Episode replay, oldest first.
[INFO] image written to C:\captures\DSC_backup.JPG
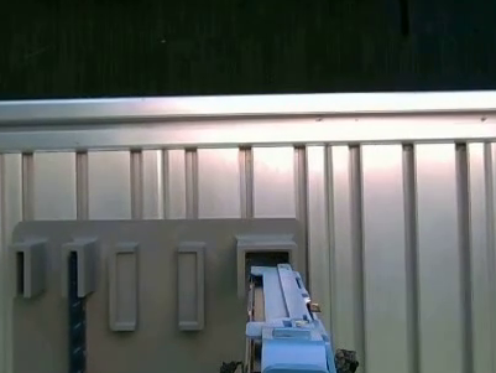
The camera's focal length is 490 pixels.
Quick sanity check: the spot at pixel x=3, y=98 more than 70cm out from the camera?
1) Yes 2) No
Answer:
1)
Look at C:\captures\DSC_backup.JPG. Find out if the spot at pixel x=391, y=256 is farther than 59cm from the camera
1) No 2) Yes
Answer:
1)
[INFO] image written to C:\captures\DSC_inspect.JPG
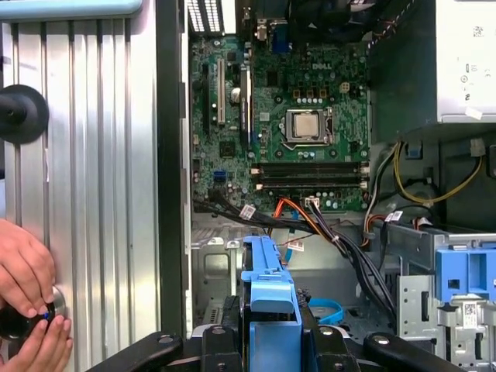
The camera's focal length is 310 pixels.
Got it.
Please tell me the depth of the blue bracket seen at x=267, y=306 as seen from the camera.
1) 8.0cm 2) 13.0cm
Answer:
2)
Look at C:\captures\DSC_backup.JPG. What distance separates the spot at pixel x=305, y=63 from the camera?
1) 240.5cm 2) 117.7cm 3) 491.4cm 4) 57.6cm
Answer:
2)
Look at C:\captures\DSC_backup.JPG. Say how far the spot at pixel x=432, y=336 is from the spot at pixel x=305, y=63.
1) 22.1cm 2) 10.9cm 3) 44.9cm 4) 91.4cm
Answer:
4)
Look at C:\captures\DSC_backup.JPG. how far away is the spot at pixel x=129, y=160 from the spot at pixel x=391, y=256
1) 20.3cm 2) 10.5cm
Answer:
1)
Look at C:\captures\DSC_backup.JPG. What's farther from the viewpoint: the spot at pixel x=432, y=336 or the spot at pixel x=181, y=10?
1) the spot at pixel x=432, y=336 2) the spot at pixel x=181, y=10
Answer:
2)
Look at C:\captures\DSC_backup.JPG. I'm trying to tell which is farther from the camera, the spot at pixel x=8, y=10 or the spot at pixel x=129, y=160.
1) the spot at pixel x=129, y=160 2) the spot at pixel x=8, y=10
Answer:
2)
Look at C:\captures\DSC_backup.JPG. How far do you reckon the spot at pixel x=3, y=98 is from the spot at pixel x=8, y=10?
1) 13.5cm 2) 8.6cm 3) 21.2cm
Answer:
3)
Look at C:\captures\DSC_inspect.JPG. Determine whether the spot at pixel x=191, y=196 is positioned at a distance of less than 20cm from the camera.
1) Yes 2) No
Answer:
2)
